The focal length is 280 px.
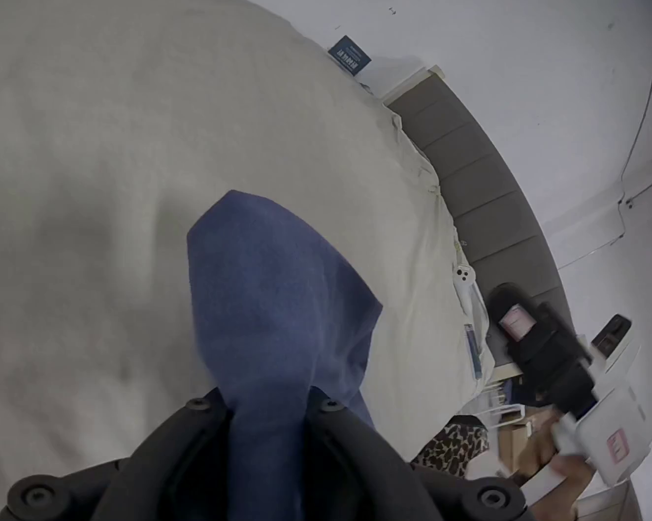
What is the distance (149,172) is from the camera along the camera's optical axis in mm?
166

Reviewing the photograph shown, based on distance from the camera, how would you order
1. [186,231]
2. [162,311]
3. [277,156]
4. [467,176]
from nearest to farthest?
[162,311] → [186,231] → [277,156] → [467,176]

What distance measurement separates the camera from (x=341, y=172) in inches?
16.29

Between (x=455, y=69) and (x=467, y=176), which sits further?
(x=455, y=69)

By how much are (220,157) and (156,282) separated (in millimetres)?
135

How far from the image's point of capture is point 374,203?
1.533 feet

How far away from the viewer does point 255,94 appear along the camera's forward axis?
0.321 meters

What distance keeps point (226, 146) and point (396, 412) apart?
0.353 m

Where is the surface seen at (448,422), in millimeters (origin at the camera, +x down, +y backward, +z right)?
(312, -467, 258)

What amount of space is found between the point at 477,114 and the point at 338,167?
5.007ft

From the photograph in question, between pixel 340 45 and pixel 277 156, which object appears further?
pixel 340 45

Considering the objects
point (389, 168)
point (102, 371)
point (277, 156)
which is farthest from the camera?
point (389, 168)

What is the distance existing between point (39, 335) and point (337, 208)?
0.332 metres

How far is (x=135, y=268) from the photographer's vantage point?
0.453 ft

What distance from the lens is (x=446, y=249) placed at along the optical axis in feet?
2.402

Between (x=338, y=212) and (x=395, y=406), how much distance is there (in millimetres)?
253

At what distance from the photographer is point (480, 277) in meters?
0.802

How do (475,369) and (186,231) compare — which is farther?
(475,369)

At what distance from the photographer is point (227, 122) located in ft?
0.829

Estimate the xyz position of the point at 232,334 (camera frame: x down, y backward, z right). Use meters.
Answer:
(0.029, -0.103, -0.036)

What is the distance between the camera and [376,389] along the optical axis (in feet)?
0.951

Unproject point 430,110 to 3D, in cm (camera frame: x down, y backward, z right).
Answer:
(-59.2, -99.0, 44.4)

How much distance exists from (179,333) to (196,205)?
0.318 ft
